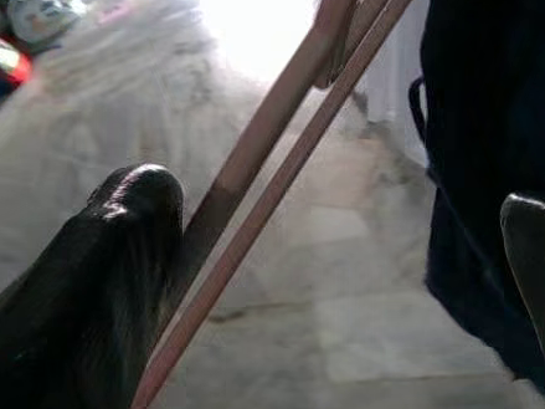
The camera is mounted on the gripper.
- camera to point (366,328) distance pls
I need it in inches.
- Roughly 35.7 in from the viewpoint.
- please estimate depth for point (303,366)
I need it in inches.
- I'd estimate 35.5 in.
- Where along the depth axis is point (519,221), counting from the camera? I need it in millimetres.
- Point (519,221) sits about 91 mm away.
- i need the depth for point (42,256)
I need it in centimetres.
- The camera is 7.0 cm from point (42,256).
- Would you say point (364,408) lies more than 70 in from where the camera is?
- nope
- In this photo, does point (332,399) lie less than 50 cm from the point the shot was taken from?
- nope
